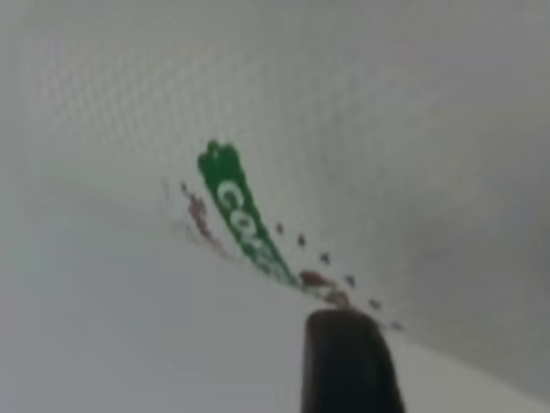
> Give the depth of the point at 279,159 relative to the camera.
17.3cm
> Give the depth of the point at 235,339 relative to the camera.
29.2cm
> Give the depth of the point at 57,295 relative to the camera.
31.6cm
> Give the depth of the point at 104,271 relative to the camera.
30.6cm
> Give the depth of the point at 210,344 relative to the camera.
29.7cm
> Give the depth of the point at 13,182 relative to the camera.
31.3cm
